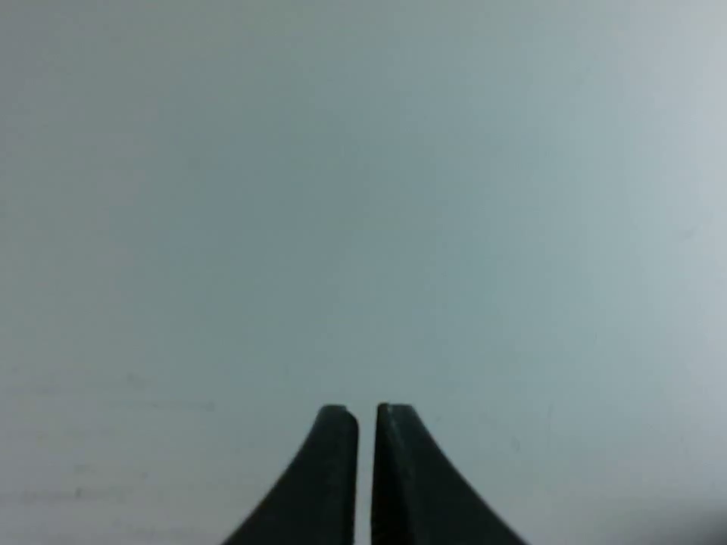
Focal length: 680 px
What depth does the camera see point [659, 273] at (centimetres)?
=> 74 centimetres
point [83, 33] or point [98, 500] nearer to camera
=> Point [83, 33]
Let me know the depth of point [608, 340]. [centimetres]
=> 75 centimetres
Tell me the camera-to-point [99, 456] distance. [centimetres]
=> 75 centimetres
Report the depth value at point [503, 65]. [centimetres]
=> 71 centimetres
